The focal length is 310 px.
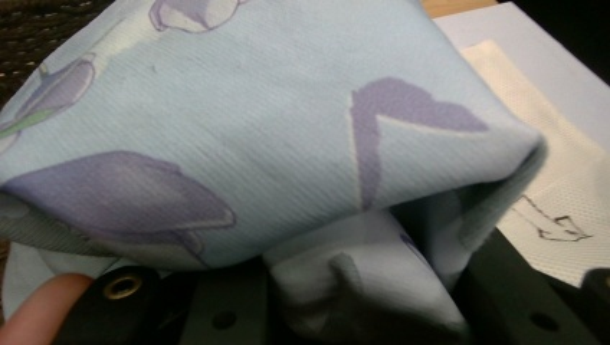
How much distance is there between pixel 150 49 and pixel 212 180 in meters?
0.036

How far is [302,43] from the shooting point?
6.6cm

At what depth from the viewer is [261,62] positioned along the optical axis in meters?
0.066

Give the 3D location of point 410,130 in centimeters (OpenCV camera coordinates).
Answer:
(1.9, -0.8, 5.7)

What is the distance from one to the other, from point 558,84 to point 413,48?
0.461 m

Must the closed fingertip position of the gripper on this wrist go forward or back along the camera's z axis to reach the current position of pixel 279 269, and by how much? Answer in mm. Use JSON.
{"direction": "back", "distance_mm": 43}

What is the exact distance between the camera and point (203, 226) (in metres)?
0.063

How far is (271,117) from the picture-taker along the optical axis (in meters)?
0.061

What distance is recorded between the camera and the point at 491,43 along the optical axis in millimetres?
411

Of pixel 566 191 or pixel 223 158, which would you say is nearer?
pixel 223 158

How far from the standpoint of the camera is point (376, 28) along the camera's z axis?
2.57 inches

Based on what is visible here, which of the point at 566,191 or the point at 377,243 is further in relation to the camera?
the point at 566,191

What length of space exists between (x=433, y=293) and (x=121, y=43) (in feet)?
0.294

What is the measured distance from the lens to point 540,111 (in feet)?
1.197

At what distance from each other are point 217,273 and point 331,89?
0.046 m

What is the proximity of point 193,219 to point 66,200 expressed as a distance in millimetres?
24

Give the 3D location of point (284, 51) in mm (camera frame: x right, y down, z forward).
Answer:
(-4, -26, 66)

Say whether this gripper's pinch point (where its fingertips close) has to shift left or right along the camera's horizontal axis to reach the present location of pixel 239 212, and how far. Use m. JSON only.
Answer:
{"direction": "left", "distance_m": 0.023}

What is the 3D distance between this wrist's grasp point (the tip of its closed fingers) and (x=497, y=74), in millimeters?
376

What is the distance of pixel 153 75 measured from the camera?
0.221ft

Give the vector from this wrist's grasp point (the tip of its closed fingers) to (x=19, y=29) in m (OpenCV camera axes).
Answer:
(-0.218, -0.107, 0.115)

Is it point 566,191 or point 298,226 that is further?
point 566,191

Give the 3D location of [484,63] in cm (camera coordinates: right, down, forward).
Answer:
(22.4, -13.6, 38.7)

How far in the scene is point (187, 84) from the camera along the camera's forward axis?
2.59 inches
